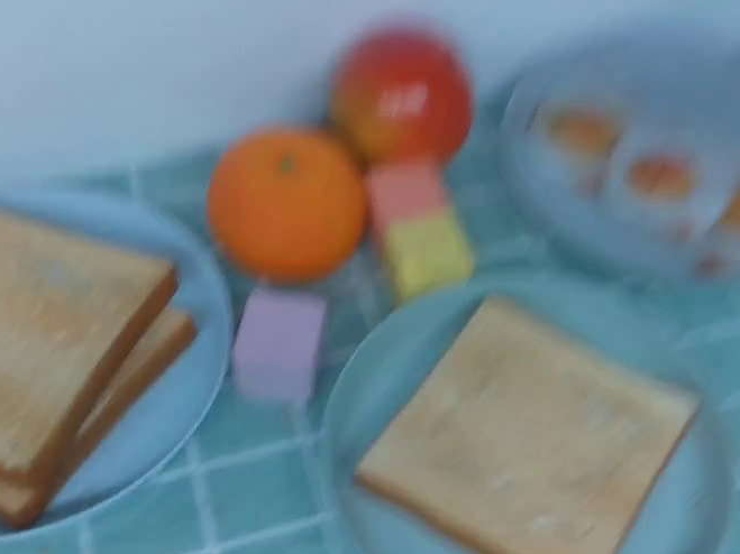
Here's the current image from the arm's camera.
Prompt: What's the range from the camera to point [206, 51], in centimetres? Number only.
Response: 52.6

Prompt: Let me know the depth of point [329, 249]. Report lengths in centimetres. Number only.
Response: 48.9

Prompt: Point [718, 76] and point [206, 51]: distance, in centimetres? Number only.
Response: 29.0

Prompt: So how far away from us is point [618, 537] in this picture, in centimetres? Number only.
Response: 40.4

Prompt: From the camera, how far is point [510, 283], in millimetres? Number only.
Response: 495

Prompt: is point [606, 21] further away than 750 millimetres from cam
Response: Nope.

